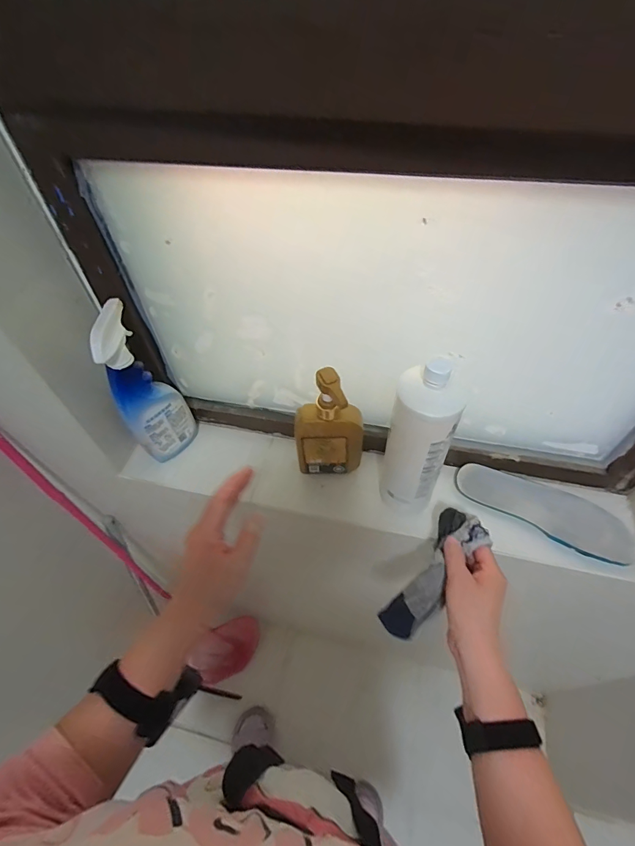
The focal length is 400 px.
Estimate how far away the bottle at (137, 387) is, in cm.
55.9
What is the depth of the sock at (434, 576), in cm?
48.5
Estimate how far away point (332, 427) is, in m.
0.498
